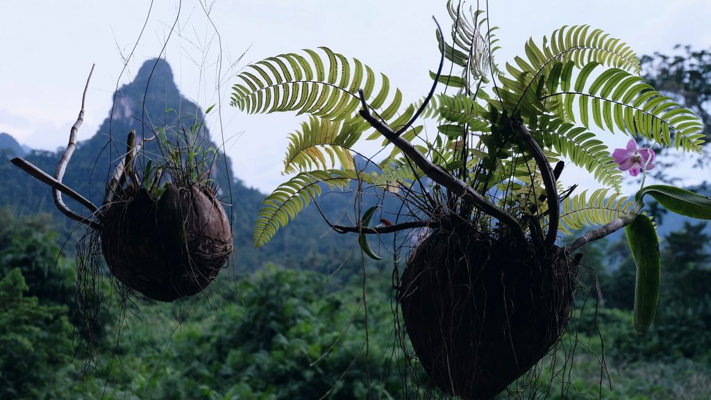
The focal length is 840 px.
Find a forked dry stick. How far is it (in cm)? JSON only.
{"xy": [62, 170], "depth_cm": 120.9}
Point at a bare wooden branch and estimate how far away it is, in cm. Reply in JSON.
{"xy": [441, 173], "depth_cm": 89.7}
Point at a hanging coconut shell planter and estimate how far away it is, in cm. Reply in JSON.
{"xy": [151, 219], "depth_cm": 113.4}
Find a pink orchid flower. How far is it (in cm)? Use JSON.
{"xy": [634, 158], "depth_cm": 111.2}
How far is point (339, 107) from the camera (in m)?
1.03
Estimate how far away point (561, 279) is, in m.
1.00
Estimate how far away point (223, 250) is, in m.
1.20
